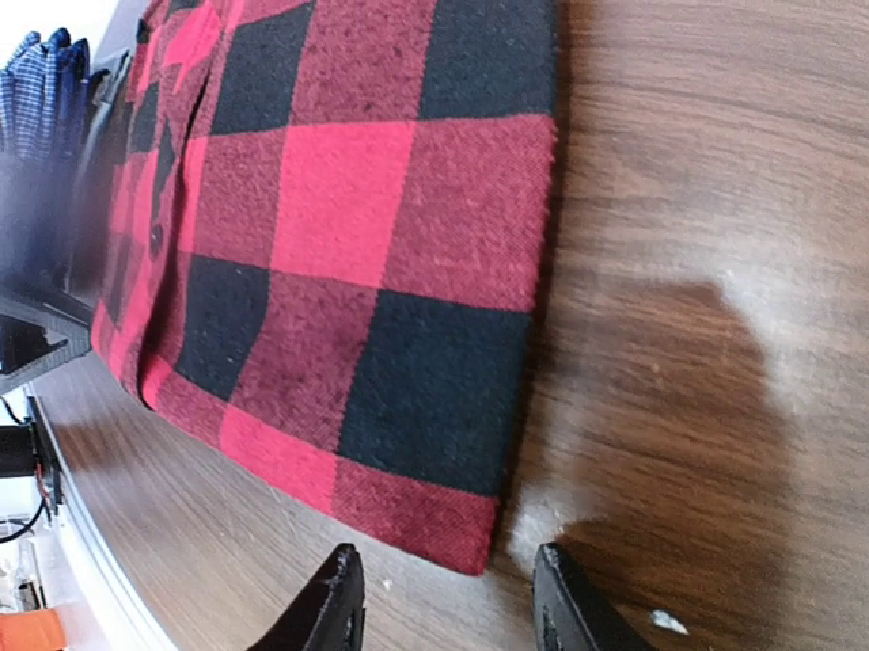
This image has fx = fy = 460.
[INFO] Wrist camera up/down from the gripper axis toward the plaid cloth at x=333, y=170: up
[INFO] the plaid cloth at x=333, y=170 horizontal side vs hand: left
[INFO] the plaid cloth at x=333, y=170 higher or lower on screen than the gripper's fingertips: higher
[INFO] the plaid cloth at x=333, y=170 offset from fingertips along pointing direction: 53 mm
